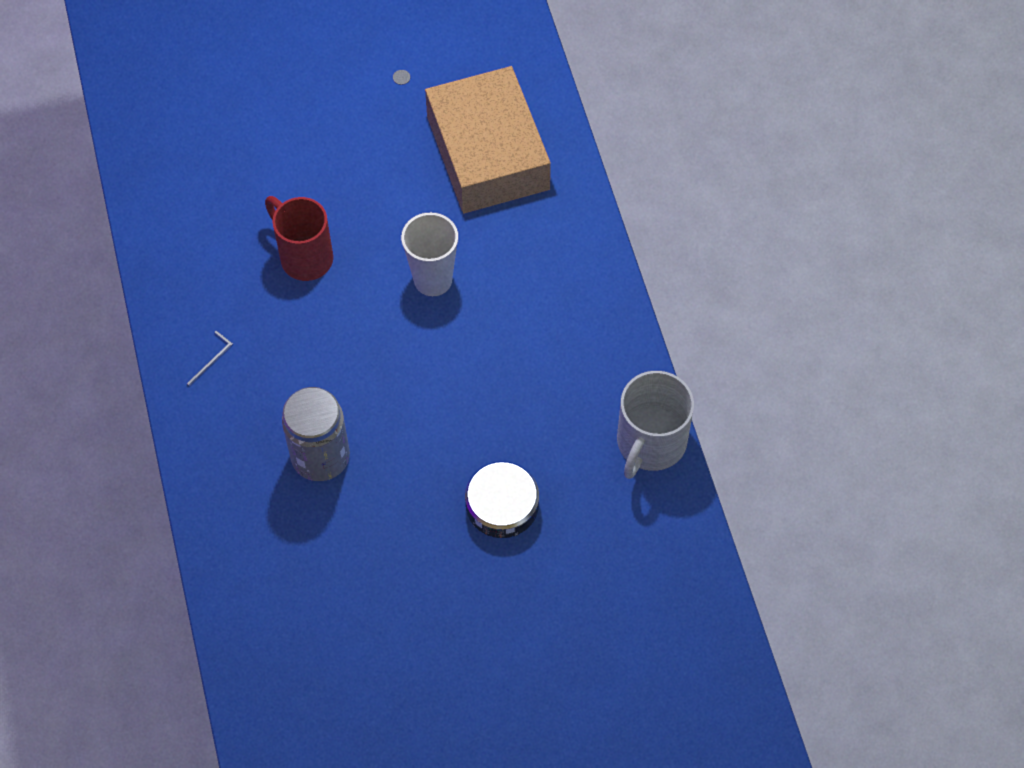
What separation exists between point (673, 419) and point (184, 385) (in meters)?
0.586

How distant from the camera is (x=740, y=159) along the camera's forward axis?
3234 mm

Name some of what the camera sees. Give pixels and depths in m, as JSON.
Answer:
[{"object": "jar", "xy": [315, 434], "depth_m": 2.125}, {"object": "can", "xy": [502, 499], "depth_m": 2.180}]

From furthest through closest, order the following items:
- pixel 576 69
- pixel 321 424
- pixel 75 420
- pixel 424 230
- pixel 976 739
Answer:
pixel 576 69
pixel 75 420
pixel 976 739
pixel 424 230
pixel 321 424

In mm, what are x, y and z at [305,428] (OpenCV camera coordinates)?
(-230, 50, 2128)

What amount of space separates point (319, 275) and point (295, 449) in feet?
0.925

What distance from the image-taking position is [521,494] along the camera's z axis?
2.183 metres

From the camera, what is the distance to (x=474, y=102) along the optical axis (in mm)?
2398

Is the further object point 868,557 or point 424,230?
point 868,557

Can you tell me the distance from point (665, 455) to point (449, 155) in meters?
0.475

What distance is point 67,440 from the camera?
299.6cm

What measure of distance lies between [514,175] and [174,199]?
0.433 meters

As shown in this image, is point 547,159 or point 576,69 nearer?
point 547,159

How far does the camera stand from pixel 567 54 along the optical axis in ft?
10.939

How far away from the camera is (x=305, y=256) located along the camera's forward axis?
2.301 meters

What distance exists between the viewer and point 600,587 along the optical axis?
216.9cm

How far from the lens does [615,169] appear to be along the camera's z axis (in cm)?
322.5

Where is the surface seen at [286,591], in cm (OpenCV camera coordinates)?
(-25.6, 23.6, 216.7)
